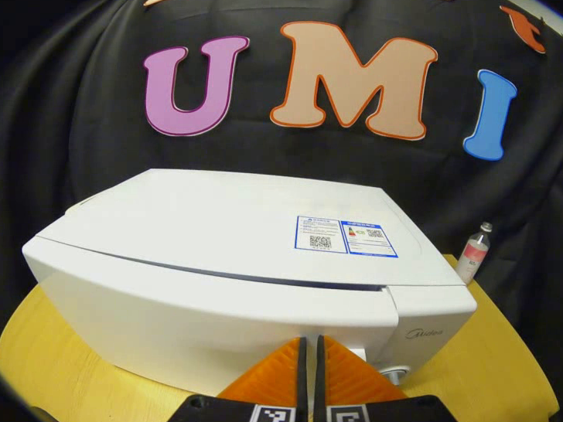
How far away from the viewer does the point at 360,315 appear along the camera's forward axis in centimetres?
12.1

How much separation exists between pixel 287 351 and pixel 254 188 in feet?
0.73

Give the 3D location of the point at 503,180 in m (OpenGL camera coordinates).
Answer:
(0.553, 0.110, -0.437)

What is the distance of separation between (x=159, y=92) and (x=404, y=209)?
74.4 cm

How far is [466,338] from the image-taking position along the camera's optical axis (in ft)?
1.02

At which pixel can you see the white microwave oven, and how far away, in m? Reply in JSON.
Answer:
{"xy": [235, 276], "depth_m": 0.148}

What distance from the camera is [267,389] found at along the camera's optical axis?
3.06 inches

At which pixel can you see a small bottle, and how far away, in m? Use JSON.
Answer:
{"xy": [473, 254], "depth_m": 0.423}

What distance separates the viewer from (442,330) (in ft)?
0.42

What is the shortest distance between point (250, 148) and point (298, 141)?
113 mm

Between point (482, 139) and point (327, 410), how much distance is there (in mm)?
672

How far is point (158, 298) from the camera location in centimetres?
12.4

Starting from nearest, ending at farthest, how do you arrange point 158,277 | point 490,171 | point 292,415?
point 292,415
point 158,277
point 490,171

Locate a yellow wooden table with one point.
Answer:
(73, 392)

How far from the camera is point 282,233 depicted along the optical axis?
0.649ft

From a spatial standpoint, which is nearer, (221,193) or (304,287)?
(304,287)

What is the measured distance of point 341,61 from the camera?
435 mm

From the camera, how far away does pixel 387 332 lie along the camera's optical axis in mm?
122

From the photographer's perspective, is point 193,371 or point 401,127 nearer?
point 193,371

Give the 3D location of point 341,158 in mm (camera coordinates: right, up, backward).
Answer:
(133, 139, -541)
